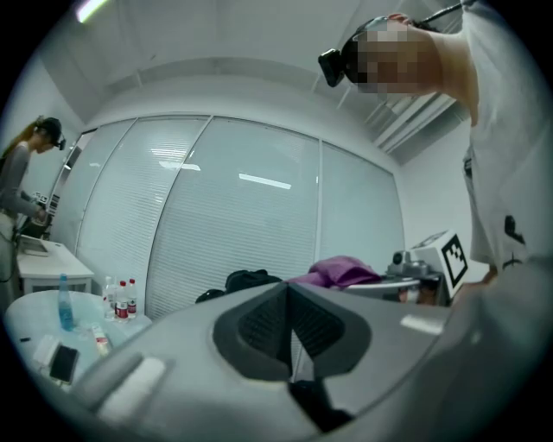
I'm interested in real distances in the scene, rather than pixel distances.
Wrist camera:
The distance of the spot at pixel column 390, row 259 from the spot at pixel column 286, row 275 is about 105cm.
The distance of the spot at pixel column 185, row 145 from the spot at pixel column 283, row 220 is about 106cm.
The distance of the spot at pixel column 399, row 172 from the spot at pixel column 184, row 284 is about 260cm.
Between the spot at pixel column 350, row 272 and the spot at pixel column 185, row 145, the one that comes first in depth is the spot at pixel column 350, row 272.
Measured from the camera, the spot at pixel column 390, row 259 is 102cm away.
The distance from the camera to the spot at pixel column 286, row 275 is 80cm.
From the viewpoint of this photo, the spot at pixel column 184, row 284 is 65cm away.
